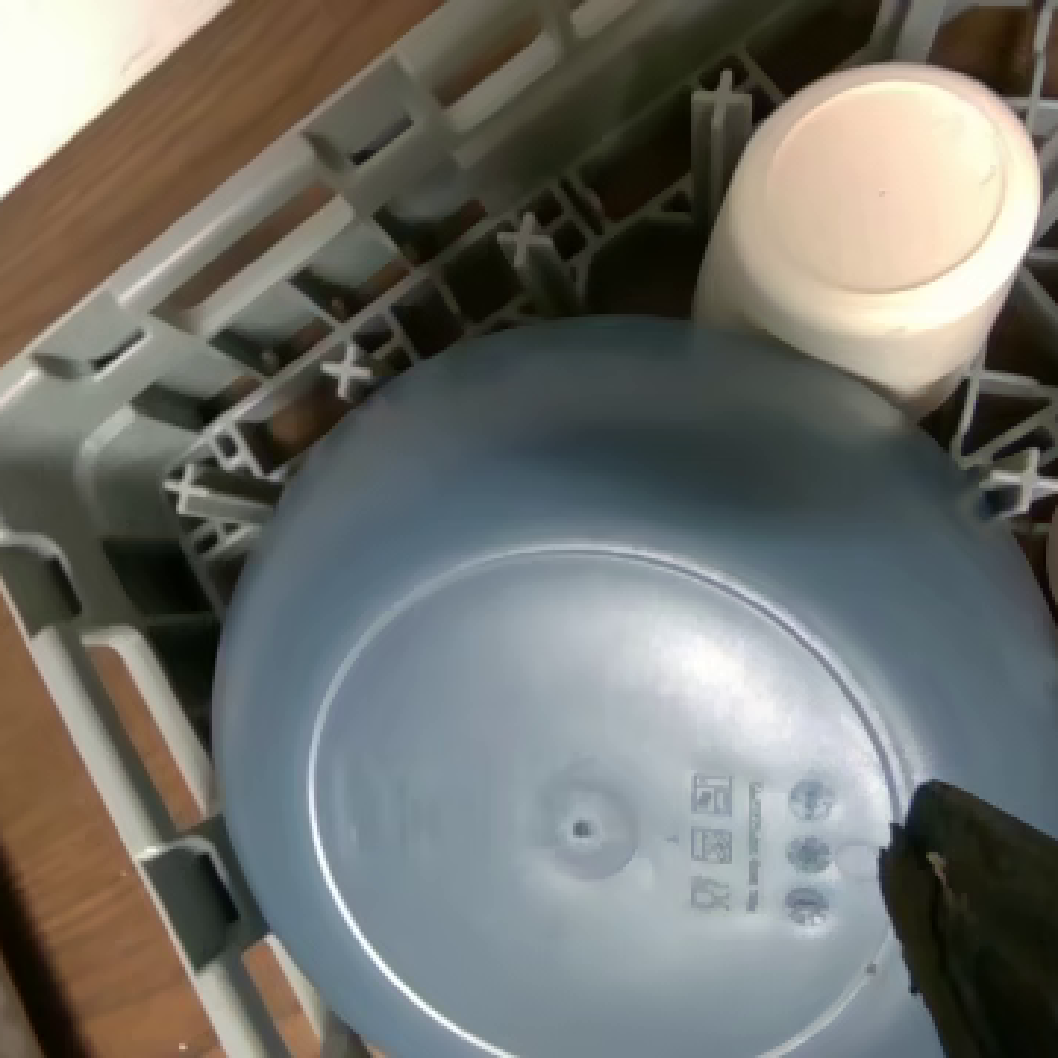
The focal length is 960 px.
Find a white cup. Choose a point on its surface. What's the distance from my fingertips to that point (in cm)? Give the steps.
Where the fingertips would meet: at (404, 875), depth ≈ 9.5 cm
White cup: at (874, 230), depth ≈ 18.3 cm
Ahead = object depth - fingertip depth = 18.3 - 9.5 = 8.8 cm
Right of the fingertips ≈ 9.1 cm
Down from the fingertips ≈ -9.2 cm
Total distance = √(ahead² + right² + down²) = √(8.8² + 9.1² + (-9.2)²) = 15.6 cm
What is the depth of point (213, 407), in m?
0.33
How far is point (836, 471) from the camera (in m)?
0.17
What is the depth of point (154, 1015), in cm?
34.4
